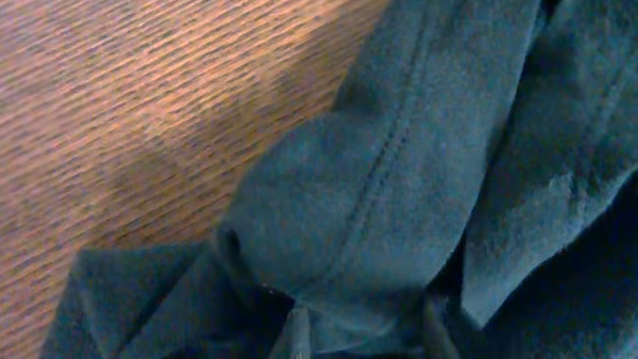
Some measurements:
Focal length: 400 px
Which way is the dark cloth near column 380, row 183 from the hand, and how far along each of the hand's axes? Use meters. Round it. Answer in JSON. Count right and up and forward as positive. -> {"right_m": 0.00, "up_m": 0.03, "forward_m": 0.00}
